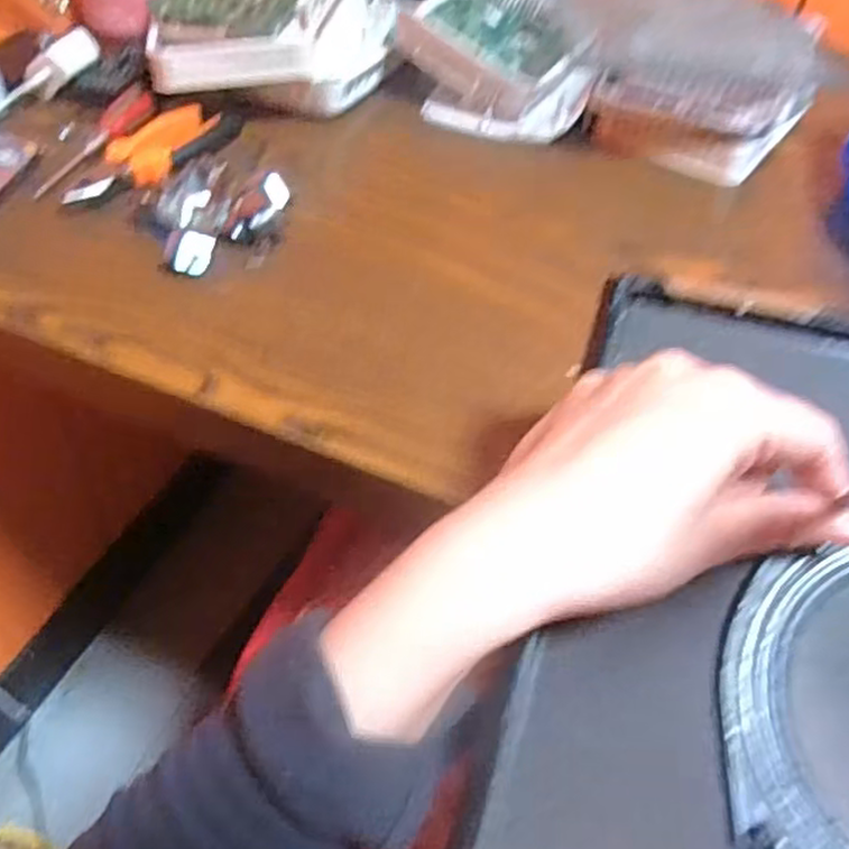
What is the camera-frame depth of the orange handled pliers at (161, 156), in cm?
56.1
